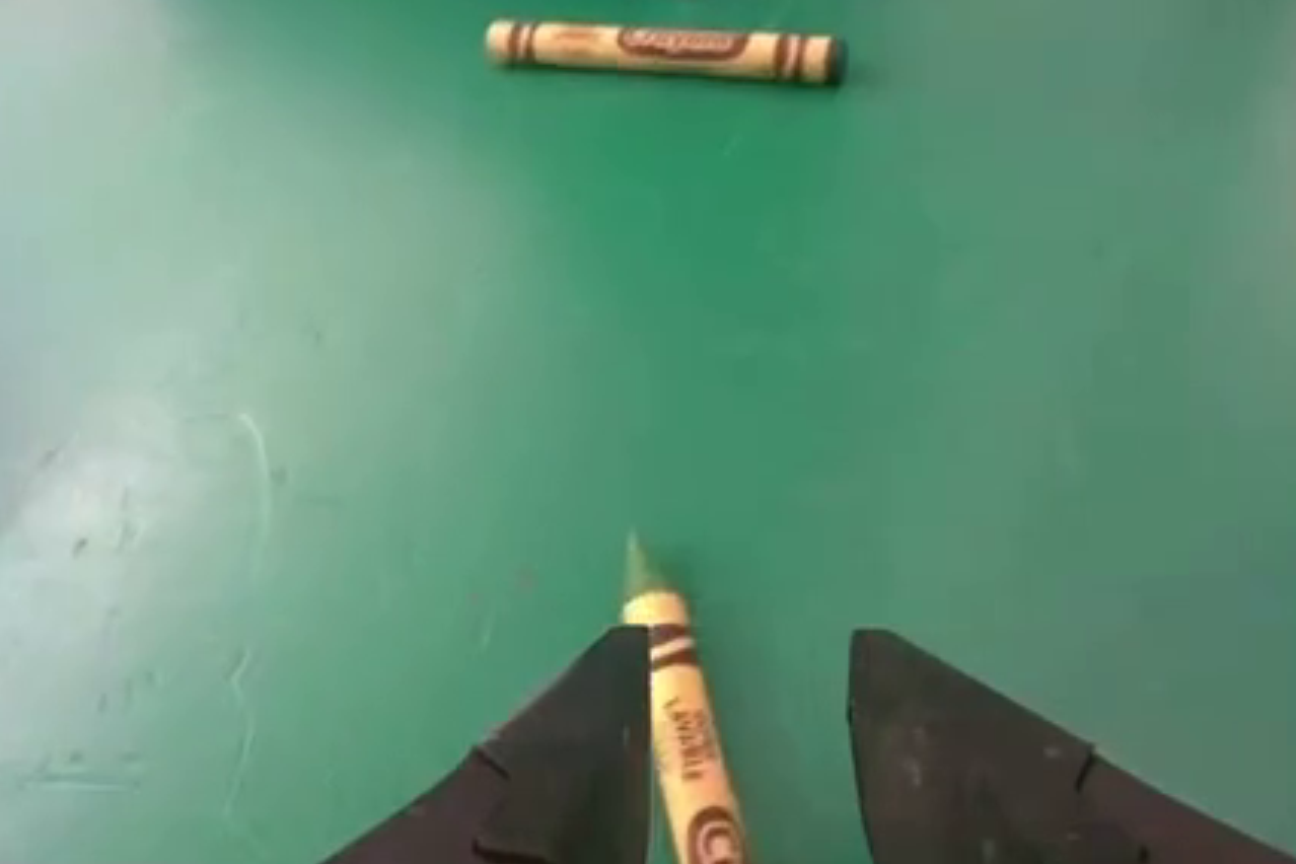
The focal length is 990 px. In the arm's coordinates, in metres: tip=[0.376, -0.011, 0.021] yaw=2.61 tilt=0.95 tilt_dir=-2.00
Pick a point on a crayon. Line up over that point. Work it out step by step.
Crayon: pixel (780, 59)
Spot straight below the gripper: (765, 748)
Offset right in the picture ≈ 0.012 m
Offset up in the picture ≈ 0.138 m
Picture right, in the arm's axes = (cos(yaw), sin(yaw)) = (cos(2.61), sin(2.61)) = (-0.862, 0.507)
Picture up, in the arm's axes = (-sin(yaw), cos(yaw)) = (-0.507, -0.862)
Move = offset right × picture right + offset up × picture up = 0.012 × (-0.862, 0.507) + 0.138 × (-0.507, -0.862) = (-0.080, -0.113) m
Target = tip + move = (0.376, -0.011) + (-0.080, -0.113) = (0.296, -0.124) m
Length of the move = √((-0.080)² + (-0.113)²) = 0.138 m
Already lined up (within 0.02 m)? 0.138 ≥ 0.02, so no
